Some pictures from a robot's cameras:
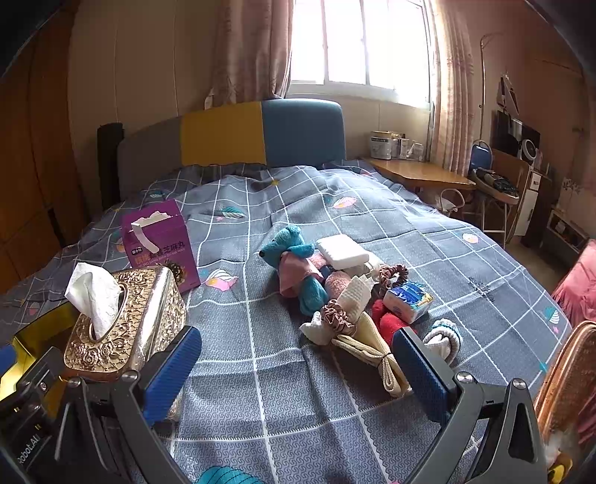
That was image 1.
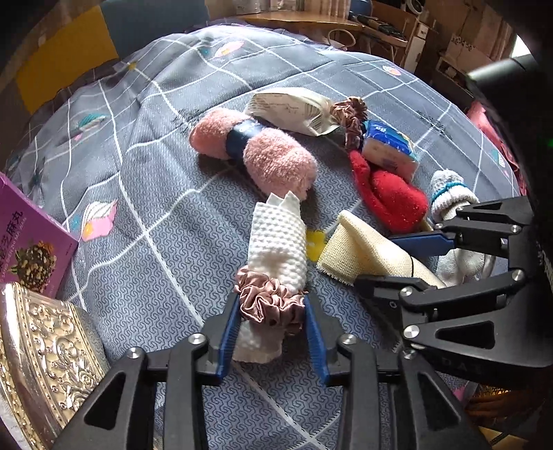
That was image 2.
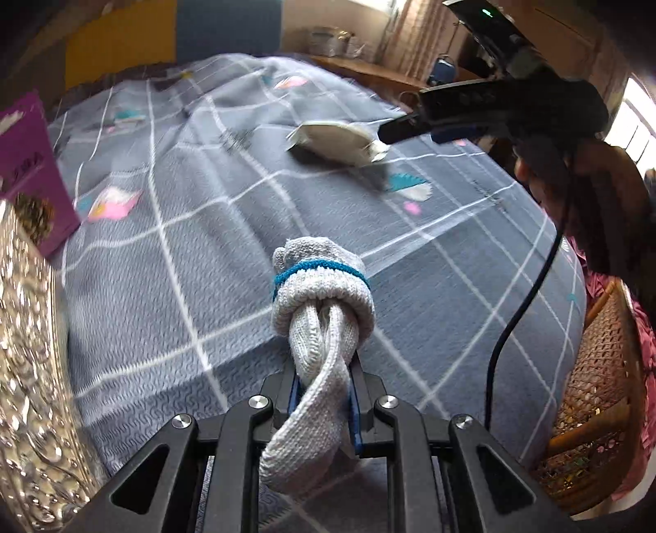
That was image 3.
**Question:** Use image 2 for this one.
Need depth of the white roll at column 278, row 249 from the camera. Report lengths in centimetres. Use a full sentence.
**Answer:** From the lens, the white roll at column 278, row 249 is about 12.3 centimetres away.

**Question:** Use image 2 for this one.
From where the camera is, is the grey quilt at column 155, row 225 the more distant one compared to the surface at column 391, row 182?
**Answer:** yes

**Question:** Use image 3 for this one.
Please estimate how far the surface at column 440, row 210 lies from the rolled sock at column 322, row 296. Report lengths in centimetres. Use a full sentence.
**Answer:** The surface at column 440, row 210 and the rolled sock at column 322, row 296 are 21.8 centimetres apart.

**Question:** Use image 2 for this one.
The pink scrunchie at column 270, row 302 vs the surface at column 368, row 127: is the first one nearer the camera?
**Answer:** yes

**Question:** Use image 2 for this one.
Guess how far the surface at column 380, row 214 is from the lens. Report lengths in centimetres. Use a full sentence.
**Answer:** The surface at column 380, row 214 has a depth from the camera of 15.7 centimetres.

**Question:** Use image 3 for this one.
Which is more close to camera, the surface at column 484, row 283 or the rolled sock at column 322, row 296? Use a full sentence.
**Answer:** When the surface at column 484, row 283 and the rolled sock at column 322, row 296 are compared by distance to the camera, the closer is the rolled sock at column 322, row 296.

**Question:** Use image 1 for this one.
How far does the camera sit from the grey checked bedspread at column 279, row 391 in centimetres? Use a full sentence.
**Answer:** The grey checked bedspread at column 279, row 391 sits 22.9 centimetres from the camera.

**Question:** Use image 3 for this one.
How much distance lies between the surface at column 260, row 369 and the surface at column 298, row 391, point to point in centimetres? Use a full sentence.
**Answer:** The surface at column 260, row 369 and the surface at column 298, row 391 sit about 4.5 centimetres from each other.

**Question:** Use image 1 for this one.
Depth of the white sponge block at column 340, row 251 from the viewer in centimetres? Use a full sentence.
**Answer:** The camera depth at the white sponge block at column 340, row 251 is 35.5 centimetres.

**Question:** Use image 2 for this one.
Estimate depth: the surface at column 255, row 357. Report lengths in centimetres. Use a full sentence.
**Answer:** The distance between the camera and the surface at column 255, row 357 comes out to 11.2 centimetres.

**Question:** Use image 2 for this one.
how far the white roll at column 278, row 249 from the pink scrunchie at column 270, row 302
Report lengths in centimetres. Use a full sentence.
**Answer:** The white roll at column 278, row 249 and the pink scrunchie at column 270, row 302 are 3.1 centimetres apart.

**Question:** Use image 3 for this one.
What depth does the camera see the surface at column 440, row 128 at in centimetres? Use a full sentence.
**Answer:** Measured from the camera, the surface at column 440, row 128 is 13.1 centimetres away.

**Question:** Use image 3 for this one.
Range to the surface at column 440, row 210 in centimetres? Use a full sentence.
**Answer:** The camera sees the surface at column 440, row 210 at a depth of 25.2 centimetres.

